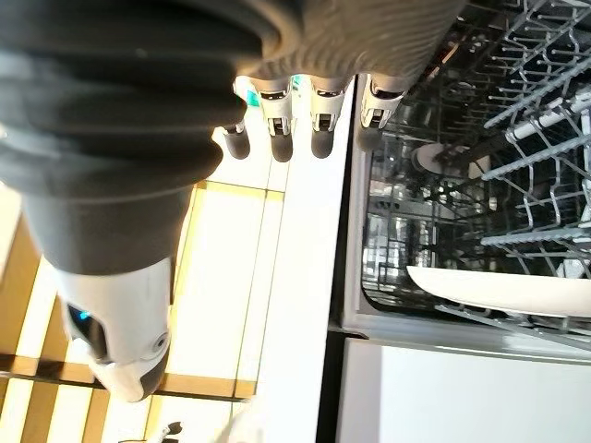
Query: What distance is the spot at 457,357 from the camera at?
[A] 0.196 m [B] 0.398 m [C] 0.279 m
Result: [C] 0.279 m
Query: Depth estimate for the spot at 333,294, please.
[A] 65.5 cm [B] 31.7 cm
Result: [B] 31.7 cm
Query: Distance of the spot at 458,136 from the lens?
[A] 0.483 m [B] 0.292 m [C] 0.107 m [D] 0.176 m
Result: [A] 0.483 m
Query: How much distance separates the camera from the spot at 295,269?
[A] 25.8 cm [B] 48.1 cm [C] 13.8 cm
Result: [A] 25.8 cm
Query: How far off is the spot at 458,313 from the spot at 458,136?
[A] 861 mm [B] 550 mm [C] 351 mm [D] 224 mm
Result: [C] 351 mm
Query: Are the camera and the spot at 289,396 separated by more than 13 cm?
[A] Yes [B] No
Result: [A] Yes
